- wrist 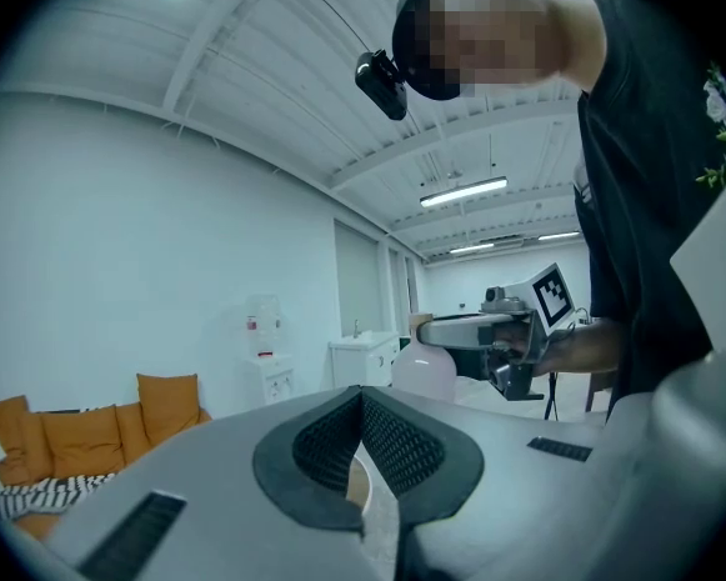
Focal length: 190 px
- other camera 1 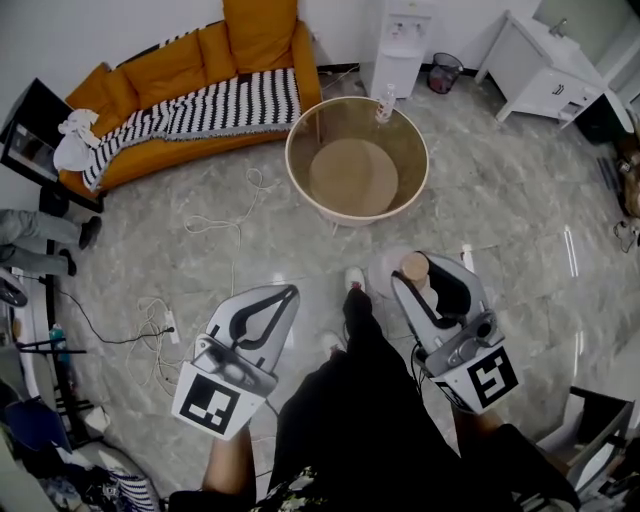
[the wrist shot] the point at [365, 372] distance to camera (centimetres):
203
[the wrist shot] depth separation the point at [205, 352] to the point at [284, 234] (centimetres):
81
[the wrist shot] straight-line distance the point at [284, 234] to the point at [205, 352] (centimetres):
140
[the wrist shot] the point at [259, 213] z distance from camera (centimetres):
171
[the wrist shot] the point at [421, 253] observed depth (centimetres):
538
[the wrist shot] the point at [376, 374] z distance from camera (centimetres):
219
